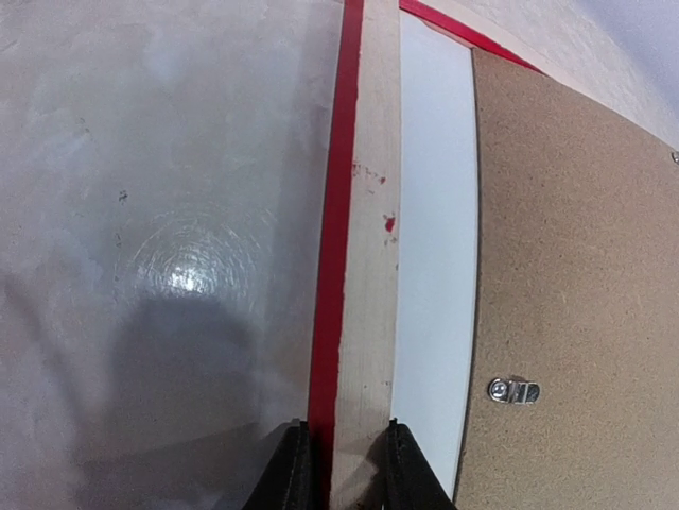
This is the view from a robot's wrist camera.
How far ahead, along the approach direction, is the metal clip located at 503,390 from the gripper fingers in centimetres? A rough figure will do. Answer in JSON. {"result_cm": 2}
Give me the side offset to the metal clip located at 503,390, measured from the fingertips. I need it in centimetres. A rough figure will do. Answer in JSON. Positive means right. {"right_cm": 5}
